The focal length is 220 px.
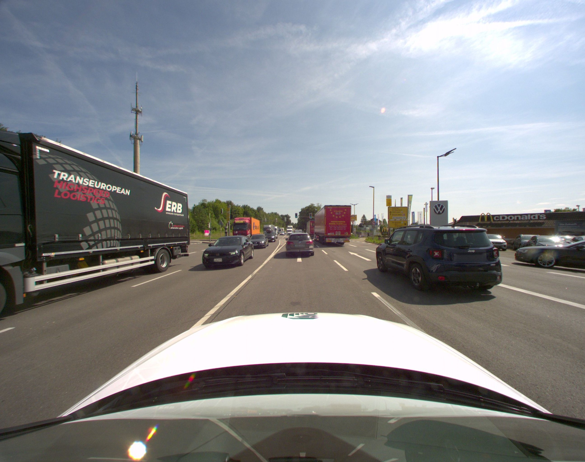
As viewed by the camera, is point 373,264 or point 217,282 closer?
point 217,282

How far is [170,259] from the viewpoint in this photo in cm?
1043

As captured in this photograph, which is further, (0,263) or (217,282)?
(217,282)

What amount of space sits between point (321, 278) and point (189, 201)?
9141 millimetres

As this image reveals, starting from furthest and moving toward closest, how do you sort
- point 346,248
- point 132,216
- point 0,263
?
point 346,248
point 132,216
point 0,263

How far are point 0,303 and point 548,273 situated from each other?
47.3 feet

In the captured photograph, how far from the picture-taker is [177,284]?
7059mm

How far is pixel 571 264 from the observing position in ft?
28.0

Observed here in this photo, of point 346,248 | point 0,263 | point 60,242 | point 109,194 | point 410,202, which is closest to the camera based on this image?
point 0,263

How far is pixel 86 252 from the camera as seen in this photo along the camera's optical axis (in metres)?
6.02

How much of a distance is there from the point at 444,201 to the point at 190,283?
19604 millimetres

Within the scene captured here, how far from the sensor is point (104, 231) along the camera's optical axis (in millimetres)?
6640

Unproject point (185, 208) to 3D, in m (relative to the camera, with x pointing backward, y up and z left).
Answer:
(-11.97, 1.13, 6.10)

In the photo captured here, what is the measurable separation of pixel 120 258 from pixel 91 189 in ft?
7.92

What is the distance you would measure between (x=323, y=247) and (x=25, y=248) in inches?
674

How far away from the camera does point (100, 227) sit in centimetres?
642

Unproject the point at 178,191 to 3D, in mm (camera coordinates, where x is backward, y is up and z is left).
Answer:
(-11283, 1965, 6084)

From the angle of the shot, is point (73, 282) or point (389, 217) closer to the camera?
point (73, 282)

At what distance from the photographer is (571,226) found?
2104 cm

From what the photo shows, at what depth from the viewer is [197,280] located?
24.6 feet

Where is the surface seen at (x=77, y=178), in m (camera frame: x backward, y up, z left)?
(-5.86, 1.35, 5.85)

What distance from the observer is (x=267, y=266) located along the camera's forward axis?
9.73m

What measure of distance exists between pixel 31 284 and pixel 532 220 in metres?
42.1
